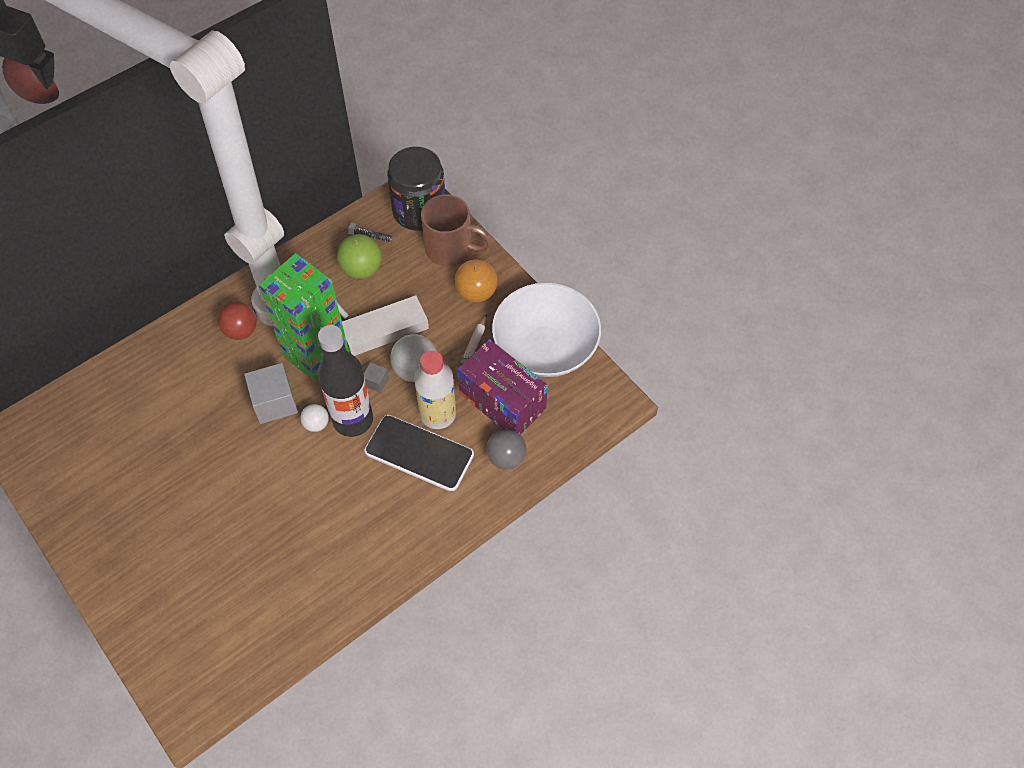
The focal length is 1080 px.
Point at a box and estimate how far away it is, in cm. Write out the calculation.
Position in the image: (301, 311)
Endpoints: (274, 329), (337, 306)
Apparent size = √((337 − 274)² + (329 − 306)²) = 67 px
Physical size ≈ 9.8 cm
Depth = focal length × physical size / apparent size = 1080 × 9.8 / 67 = 158.0 cm
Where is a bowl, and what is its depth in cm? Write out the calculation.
Position in the image: (547, 328)
Endpoints: (509, 296), (588, 358)
Apparent size = √((588 − 509)² + (358 − 296)²) = 100 px
Physical size ≈ 15.3 cm
Depth = focal length × physical size / apparent size = 1080 × 15.3 / 100 = 165.2 cm
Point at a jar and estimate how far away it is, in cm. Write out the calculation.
Position in the image: (413, 184)
Endpoints: (411, 147), (421, 219)
Apparent size = √((421 − 411)² + (219 − 147)²) = 73 px
Physical size ≈ 11.2 cm
Depth = focal length × physical size / apparent size = 1080 × 11.2 / 73 = 165.7 cm
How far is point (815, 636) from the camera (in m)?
2.204
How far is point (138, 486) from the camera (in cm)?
152.3
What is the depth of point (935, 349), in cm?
253.7
